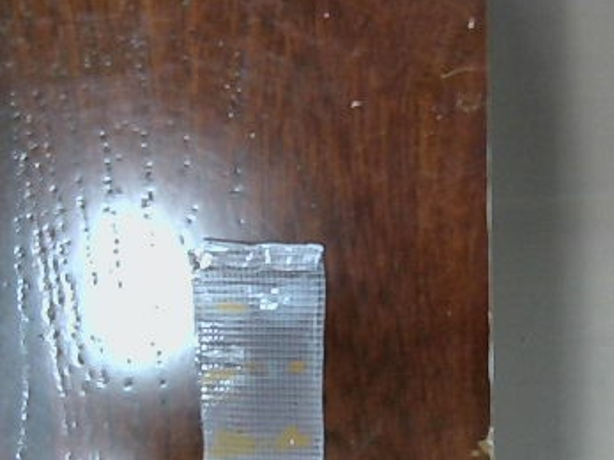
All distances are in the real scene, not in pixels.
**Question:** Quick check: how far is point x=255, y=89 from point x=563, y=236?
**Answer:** About 24.6 cm apart.

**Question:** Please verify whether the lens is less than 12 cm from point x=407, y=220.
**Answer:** No.

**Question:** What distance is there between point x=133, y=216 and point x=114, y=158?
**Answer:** Estimated: 1.5 cm.

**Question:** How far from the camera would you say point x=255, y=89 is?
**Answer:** About 20.1 cm.

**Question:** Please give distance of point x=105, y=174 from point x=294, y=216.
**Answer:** Estimated: 4.7 cm.

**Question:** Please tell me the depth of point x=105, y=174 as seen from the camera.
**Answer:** 20.6 cm or so.

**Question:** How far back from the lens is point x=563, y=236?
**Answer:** Around 40.2 cm.

